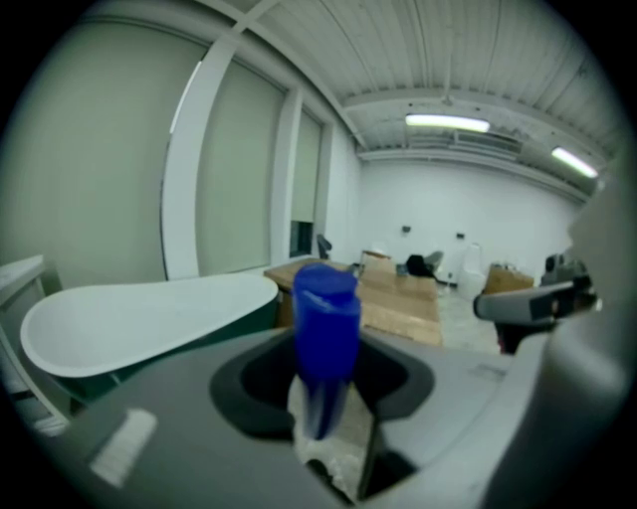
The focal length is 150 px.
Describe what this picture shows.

A fisheye view of a white room with covered windows and a ribbed ceiling, with a blue object at the gripper in front and a white tub-like object and brown tables or boxes beyond it.

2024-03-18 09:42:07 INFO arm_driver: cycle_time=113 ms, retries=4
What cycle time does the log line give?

113 ms

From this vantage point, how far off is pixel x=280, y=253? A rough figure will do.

1.5m

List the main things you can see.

Blue object, gripper, white tub-like object, covered windows, brown tables or boxes, ceiling lights

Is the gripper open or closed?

Closed around a blue object

